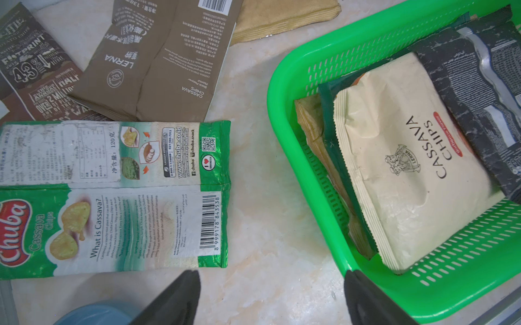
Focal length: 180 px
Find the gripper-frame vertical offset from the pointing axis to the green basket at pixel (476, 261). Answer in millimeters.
down: 57 mm

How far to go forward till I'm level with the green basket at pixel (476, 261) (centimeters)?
5.1 cm

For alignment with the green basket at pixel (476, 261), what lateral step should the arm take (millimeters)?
right: 194 mm

